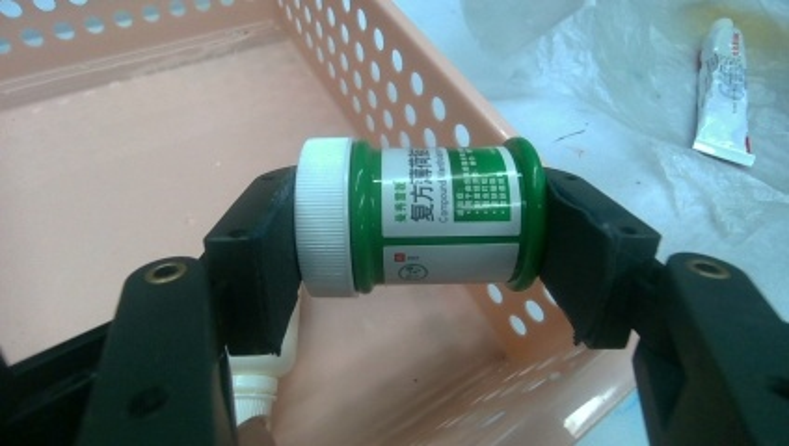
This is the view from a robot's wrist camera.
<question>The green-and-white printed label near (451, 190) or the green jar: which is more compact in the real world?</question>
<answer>green-and-white printed label</answer>
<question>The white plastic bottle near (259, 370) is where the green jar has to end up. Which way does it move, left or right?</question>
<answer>left</answer>
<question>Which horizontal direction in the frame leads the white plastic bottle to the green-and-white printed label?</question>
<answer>right</answer>
